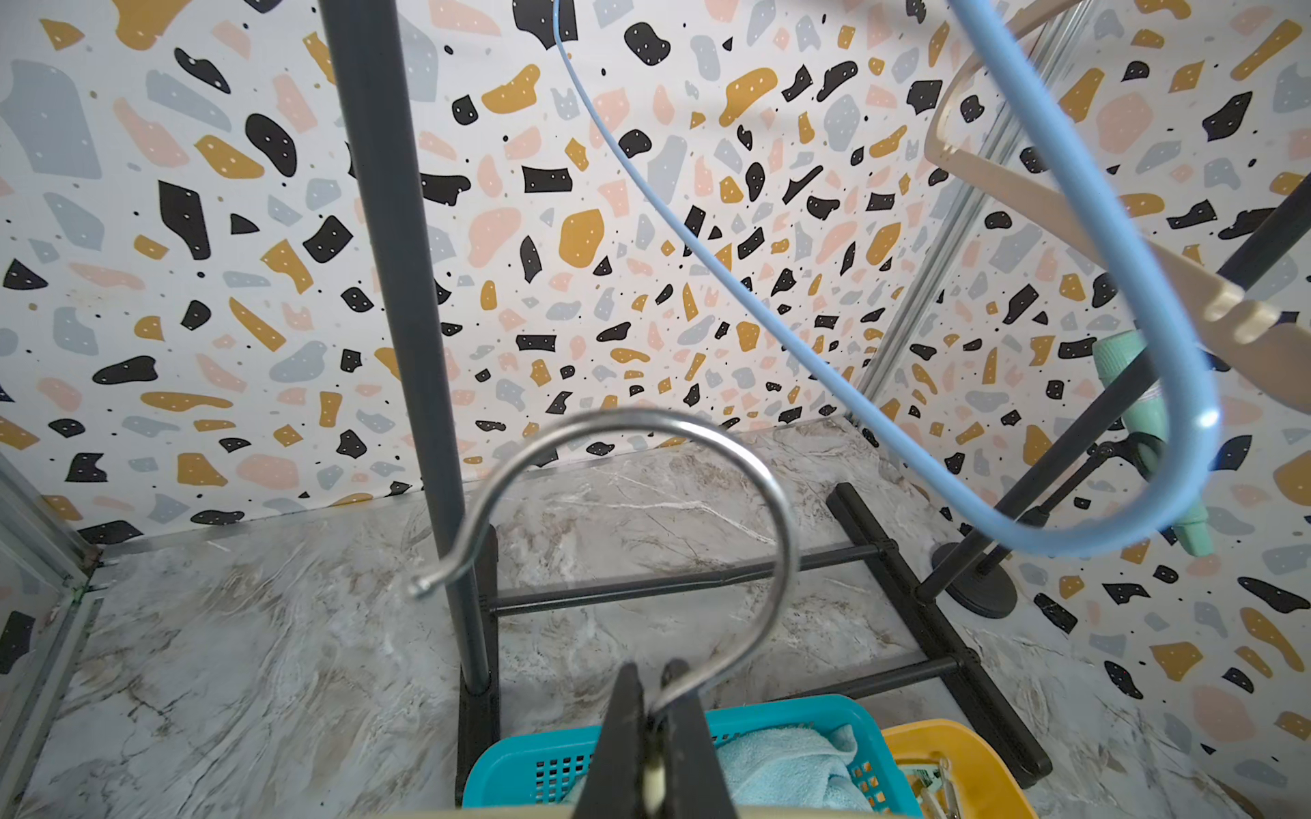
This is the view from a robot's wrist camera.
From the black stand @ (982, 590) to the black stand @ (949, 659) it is 172 millimetres.
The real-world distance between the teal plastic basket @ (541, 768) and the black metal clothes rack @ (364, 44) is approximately 428 millimetres.
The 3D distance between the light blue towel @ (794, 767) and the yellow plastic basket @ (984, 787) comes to 246 millimetres.
